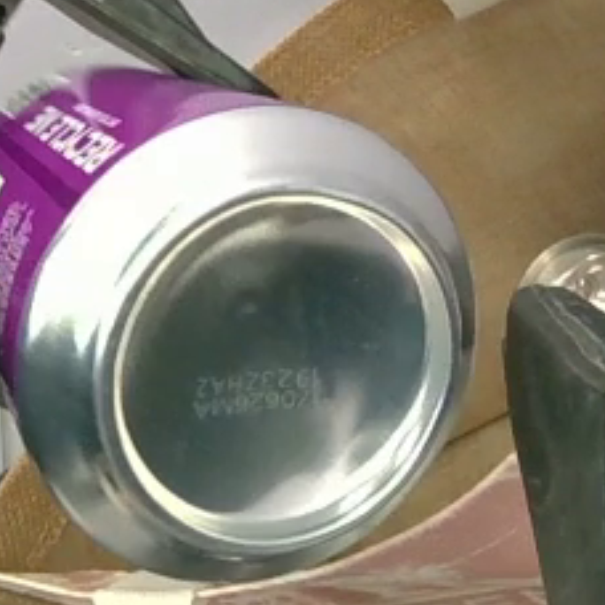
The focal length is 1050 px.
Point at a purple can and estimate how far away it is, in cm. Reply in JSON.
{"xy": [218, 274], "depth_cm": 13.0}
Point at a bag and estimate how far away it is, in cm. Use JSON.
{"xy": [561, 49], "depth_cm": 39.3}
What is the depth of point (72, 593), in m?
0.30
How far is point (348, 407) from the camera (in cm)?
14.1
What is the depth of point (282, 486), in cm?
13.7
